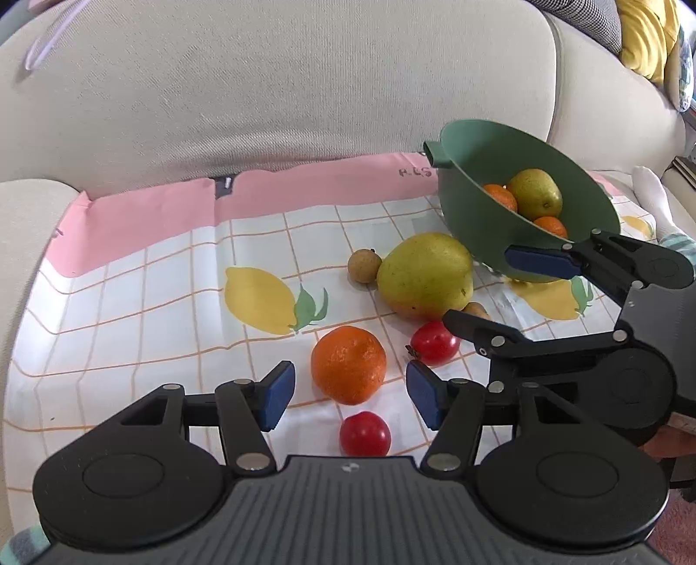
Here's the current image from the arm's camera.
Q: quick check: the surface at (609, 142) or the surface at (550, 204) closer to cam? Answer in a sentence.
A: Depth-wise, of the surface at (609, 142) and the surface at (550, 204), the nearer is the surface at (550, 204).
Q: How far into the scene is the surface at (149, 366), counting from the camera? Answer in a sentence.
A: Relative to the camera, the surface at (149, 366) sits at a depth of 19.0 centimeters.
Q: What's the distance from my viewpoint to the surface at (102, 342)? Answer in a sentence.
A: Seen from the camera, the surface at (102, 342) lies at a depth of 19.8 centimeters.
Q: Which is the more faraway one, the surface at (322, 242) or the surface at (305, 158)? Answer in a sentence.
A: Of the surface at (322, 242) and the surface at (305, 158), the more remote from the camera is the surface at (305, 158).
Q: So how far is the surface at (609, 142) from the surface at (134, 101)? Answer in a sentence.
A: The estimated distance from the surface at (134, 101) to the surface at (609, 142) is 86.7 centimeters.
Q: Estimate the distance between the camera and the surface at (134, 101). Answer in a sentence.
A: The surface at (134, 101) appears at a camera distance of 25.7 centimeters.
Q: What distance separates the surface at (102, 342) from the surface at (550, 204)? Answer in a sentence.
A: The vector from the surface at (102, 342) to the surface at (550, 204) has a length of 42.1 centimeters.
